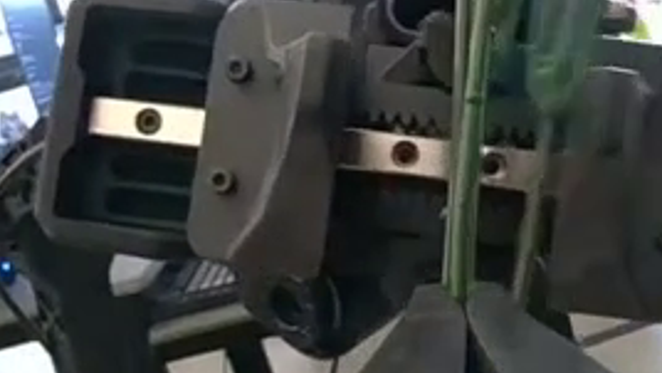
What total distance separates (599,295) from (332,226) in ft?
0.205

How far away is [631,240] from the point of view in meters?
0.154

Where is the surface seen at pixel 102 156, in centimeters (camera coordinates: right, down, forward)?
(-5.3, -0.7, 19.4)

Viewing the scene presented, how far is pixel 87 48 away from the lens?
7.51 inches

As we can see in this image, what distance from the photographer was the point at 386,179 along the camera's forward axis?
18.2cm

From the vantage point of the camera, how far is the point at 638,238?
0.154m

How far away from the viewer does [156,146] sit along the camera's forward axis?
0.190 metres

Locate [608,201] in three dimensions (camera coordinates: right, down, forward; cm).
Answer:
(5.5, 0.3, 15.4)

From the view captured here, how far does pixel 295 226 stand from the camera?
0.170 m

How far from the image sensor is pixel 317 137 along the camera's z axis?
0.550ft

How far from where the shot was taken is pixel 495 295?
98mm

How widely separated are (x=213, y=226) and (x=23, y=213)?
344 mm

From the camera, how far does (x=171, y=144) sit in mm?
187

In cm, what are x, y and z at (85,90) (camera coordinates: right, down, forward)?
(-5.6, -2.2, 18.9)

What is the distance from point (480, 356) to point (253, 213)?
0.300 feet

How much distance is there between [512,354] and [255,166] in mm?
99
